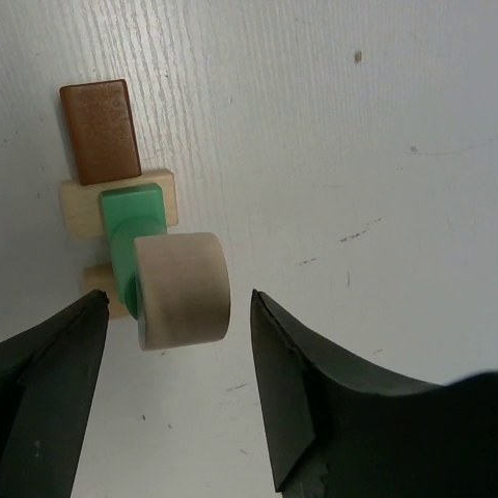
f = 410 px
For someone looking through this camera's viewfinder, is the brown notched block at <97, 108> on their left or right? left
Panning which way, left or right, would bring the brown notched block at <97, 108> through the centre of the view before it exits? left
